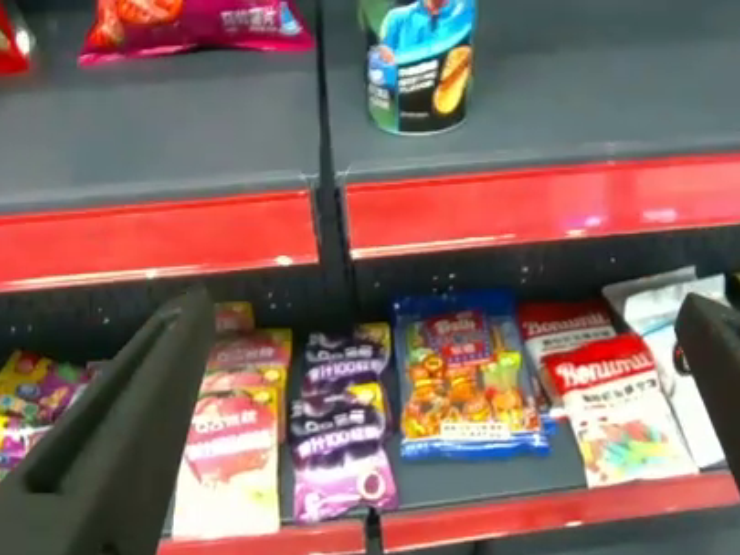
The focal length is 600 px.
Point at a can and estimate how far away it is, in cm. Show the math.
Location: (419, 33)
Edges: (366, 67), (470, 67)
Apparent span = 470 - 366 = 104 px
Physical span ≈ 5.8 cm
Distance from the camera = focal length · physical span / apparent span = 600 · 5.8 / 104 = 33.5 cm
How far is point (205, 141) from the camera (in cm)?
34.6
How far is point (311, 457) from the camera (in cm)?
64.5
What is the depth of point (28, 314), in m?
0.782
